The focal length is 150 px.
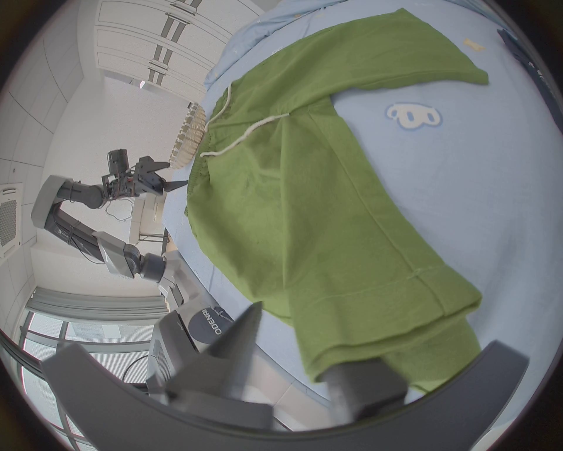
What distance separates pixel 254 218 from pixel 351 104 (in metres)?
0.177

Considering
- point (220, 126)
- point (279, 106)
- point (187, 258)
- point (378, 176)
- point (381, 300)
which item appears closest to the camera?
point (381, 300)

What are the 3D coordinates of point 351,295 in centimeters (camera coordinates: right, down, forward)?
(5.1, 5.0, 9.7)

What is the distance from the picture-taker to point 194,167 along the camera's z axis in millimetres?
315

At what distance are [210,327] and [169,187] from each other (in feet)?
1.152

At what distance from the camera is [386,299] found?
82 mm

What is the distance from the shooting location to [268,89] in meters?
0.186

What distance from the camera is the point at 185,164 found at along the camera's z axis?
1.540 ft

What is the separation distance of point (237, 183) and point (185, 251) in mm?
282

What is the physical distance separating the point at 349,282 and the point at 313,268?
0.030 m

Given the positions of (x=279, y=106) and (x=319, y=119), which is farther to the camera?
(x=279, y=106)

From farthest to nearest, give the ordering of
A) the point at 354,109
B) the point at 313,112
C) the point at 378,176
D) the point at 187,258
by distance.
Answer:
the point at 187,258
the point at 313,112
the point at 354,109
the point at 378,176

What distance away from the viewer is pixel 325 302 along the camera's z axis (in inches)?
4.05

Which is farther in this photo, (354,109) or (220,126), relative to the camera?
(220,126)

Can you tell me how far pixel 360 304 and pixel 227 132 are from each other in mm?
340

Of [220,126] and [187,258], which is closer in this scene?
[220,126]

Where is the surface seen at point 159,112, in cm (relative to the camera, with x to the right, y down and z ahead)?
(-164.7, -152.8, 139.5)

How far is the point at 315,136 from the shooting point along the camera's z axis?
5.30 inches

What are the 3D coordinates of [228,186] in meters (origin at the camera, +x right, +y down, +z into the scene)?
(-0.087, -0.065, 0.242)

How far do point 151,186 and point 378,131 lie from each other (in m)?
0.444

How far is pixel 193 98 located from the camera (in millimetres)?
1403

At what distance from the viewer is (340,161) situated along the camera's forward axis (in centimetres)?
12.0

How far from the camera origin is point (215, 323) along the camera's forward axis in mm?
205
